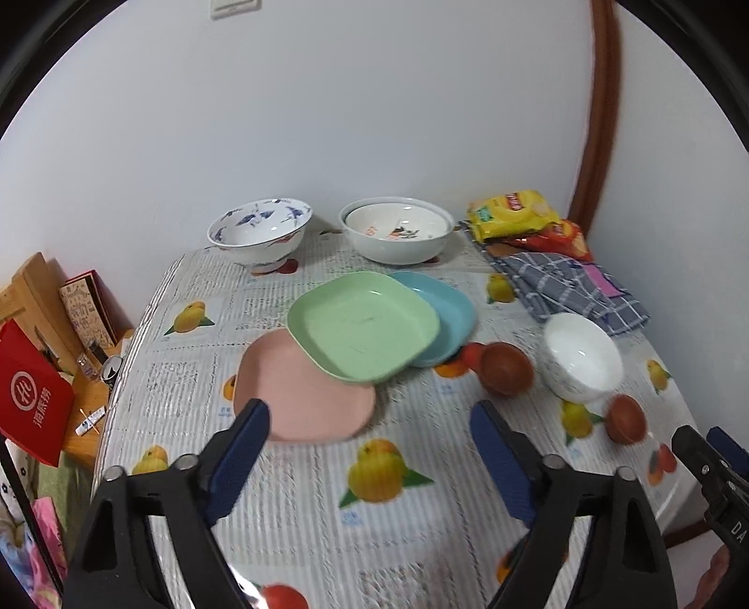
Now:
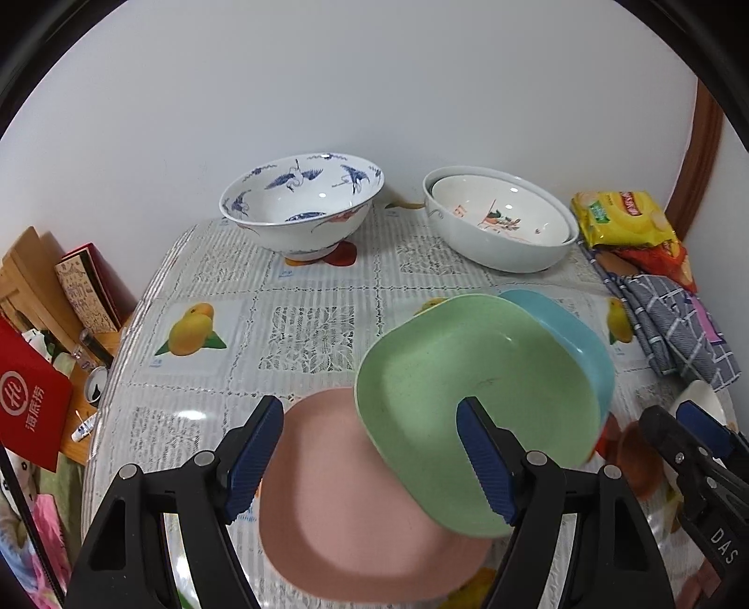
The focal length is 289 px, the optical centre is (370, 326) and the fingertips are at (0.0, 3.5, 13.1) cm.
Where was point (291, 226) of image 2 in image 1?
[253, 247]
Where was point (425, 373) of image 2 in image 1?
[329, 317]
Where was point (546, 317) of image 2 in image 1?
[422, 287]
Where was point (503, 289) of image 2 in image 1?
[391, 273]
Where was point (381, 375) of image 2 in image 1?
[302, 319]
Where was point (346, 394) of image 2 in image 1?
[286, 331]
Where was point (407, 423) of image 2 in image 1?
[321, 342]
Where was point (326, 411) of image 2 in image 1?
[276, 344]
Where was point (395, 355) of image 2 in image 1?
[312, 307]
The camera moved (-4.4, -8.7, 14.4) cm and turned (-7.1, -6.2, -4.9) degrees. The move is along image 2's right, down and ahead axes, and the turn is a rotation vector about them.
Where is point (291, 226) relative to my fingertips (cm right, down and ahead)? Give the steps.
Match in image 1: (253, 247)
Lens distortion: too large to triangulate
Depth ≈ 22.7 cm
Right of the camera ≈ -6.6 cm
Down from the camera ≈ -8.4 cm
Offset = (right, down, depth) - fingertips = (-6.6, -8.4, 22.7) - (0.0, 3.5, 13.1) = (-6.6, -11.9, 9.6) cm
Between the fingers? no
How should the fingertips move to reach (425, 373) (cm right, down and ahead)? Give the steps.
Match in image 1: (329, 317)
Lens distortion: small
Corrected for the turn = (329, 317) rotated by (7.1, 6.2, 4.9) degrees = (363, 279)
Shift in y = 279 - 373 = -94 px
Pixels from centre = 279 - 326 = -47 px
Depth = (focal length × move down - pixels from centre × move ahead) / shift = (289 × (-8.7) - (-47) × 14.4) / (-94) = (-2514.3 - (-676.8)) / (-94) = -1837.5 / (-94) = 19.5 cm
Right of the camera ≈ 3.8 cm
Down from the camera ≈ 3.3 cm
Offset = (right, down, depth) - fingertips = (3.8, 3.3, 19.5) - (0.0, 3.5, 13.1) = (3.8, -0.2, 6.4) cm
Between the fingers? no
